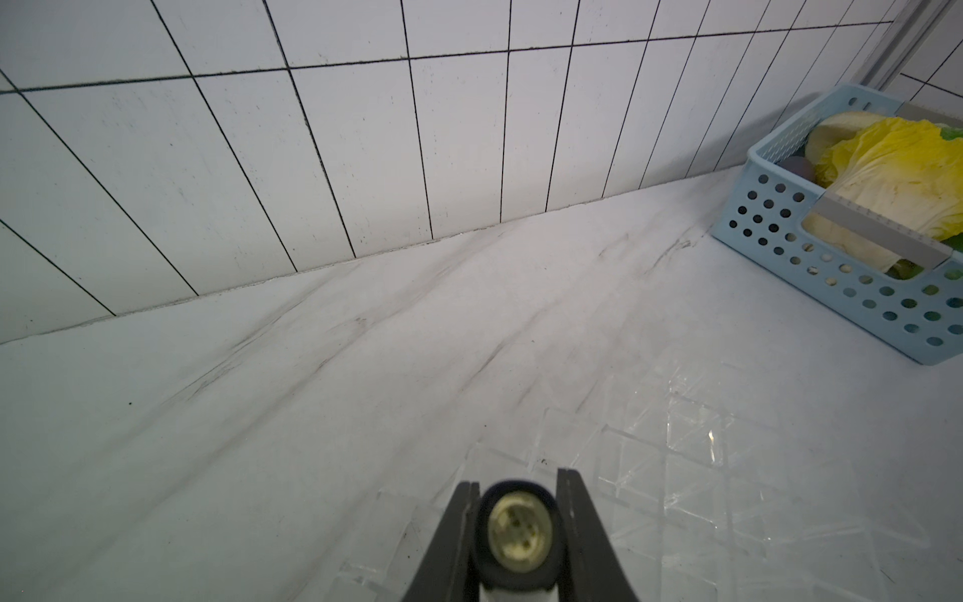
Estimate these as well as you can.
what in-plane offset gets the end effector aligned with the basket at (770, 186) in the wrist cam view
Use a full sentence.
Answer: Getting the TCP in line with the basket takes 22.5 centimetres to the right and 4.2 centimetres up.
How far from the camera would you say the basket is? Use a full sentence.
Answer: Looking through the camera, the basket is about 28.1 centimetres away.
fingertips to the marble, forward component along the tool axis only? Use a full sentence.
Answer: Only counting the approach direction, the marble is forward of the fingertip plane by 8.8 centimetres.
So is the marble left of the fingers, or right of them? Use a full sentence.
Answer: Relative to the gripper, the marble is on the left.
